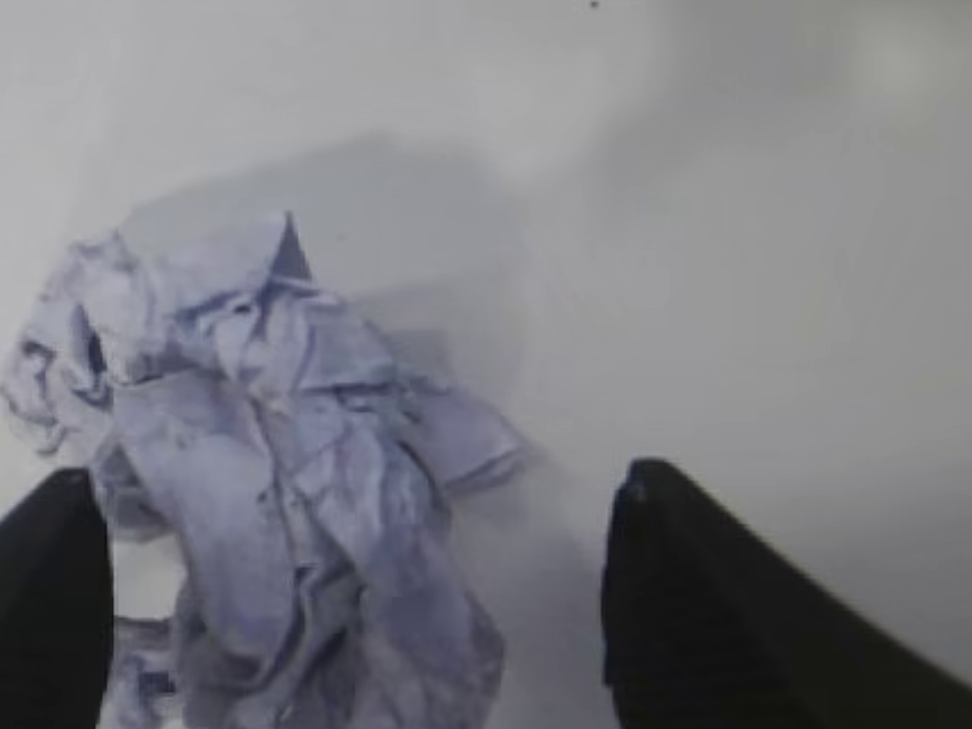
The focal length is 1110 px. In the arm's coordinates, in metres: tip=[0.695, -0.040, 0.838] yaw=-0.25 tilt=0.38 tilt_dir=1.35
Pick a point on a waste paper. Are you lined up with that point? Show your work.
Waste paper: at (269, 522)
Going straight down, the gripper lands at: (348, 496)
Error right in the image ≈ -0.009 m
Error up in the image ≈ -0.002 m
Image right, in the arm's axes = (cos(yaw), sin(yaw)) = (cos(-0.25), sin(-0.25)) = (0.969, -0.247)
Image up, in the arm's axes = (-sin(yaw), cos(yaw)) = (0.247, 0.969)
Move = error right · image right + error up · image up = -0.009 · (0.969, -0.247) + (-0.002) · (0.247, 0.969) = (-0.009, 0.000) m
Goal = tip + move = (0.695, -0.040) + (-0.009, 0.000) = (0.686, -0.040) m
Length of the move = √((-0.009)² + 0.000²) = 0.009 m
Lined up (within 0.02 m)? 0.009 < 0.02, so yes
